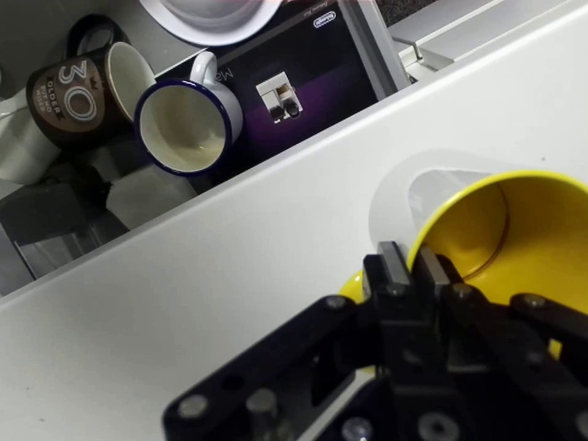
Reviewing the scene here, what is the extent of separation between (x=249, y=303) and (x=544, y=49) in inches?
10.58

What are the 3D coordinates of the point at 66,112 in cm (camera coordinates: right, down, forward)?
(-20.9, -10.0, 40.2)

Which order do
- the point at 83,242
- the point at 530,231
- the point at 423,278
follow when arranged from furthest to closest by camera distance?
the point at 83,242 > the point at 530,231 > the point at 423,278

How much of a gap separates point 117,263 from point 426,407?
31.0 cm

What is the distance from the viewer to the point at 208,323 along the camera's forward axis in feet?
1.159

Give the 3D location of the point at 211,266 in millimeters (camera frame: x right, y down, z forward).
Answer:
(-63, 35, 329)

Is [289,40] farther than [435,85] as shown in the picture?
Yes

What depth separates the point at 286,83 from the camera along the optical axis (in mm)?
449

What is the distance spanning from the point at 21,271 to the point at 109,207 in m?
0.169

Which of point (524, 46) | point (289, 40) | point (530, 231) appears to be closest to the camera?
point (530, 231)

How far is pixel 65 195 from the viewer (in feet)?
1.512

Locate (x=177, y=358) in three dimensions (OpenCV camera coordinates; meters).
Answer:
(-0.100, 0.120, 0.373)

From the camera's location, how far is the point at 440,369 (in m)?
0.084

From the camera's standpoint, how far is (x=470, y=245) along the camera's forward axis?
227 mm

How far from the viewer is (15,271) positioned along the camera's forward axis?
55.7 cm

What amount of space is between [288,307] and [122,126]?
0.236m

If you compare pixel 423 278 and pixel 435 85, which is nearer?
pixel 423 278

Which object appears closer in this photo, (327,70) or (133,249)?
(133,249)

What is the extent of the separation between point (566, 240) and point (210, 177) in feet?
1.301

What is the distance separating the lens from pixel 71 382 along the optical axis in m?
0.398

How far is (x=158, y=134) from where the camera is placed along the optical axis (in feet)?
1.429

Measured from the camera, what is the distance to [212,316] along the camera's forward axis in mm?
350

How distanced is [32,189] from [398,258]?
452mm
